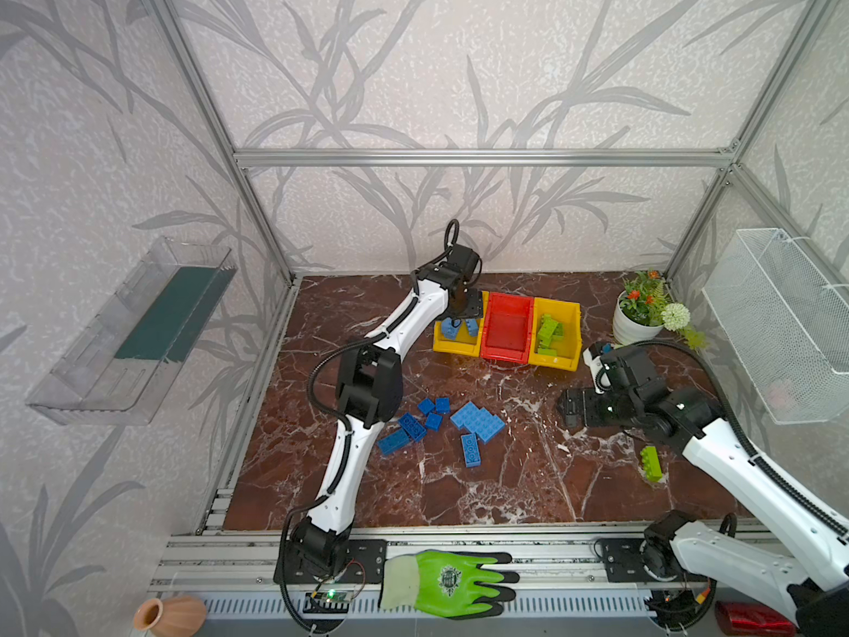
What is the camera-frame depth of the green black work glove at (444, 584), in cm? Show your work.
Edges: (382, 581), (506, 587)
Actual size ≈ 22.2 cm
Size in pixels = √((506 − 382)² + (587 − 581)²) = 124 px
Focal length ≈ 400 px
Distance from the camera = focal length × actual size / size in pixels = 400 × 22.2 / 124 = 71.6 cm
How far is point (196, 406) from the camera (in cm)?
86.3
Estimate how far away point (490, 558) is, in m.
0.738
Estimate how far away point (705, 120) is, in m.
0.912
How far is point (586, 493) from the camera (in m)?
0.832
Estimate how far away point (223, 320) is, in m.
0.966
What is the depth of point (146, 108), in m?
0.726
